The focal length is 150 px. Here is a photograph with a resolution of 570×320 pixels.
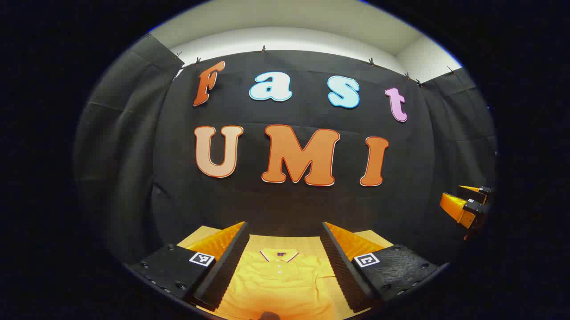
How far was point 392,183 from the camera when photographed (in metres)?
0.700

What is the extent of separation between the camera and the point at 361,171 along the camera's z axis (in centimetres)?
69.9

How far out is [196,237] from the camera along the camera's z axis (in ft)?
1.839

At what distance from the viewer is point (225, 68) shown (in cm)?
69.2

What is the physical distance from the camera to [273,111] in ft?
2.264

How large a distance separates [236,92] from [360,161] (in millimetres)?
822

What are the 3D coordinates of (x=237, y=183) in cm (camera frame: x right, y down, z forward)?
(-25.4, 12.4, 71.9)

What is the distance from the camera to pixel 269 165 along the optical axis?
0.703 metres

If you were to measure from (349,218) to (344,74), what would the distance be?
3.307ft

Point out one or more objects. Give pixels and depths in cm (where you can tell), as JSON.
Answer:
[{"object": "yellow polo shirt", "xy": [278, 282]}, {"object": "wooden table", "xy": [307, 242], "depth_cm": 66.0}]

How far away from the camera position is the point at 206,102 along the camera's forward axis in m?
0.690

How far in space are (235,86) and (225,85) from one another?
2.83 inches

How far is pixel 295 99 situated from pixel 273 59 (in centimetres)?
40.2

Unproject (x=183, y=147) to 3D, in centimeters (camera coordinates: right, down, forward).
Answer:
(-59.8, -10.4, 68.5)

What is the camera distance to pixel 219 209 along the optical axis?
0.726 m
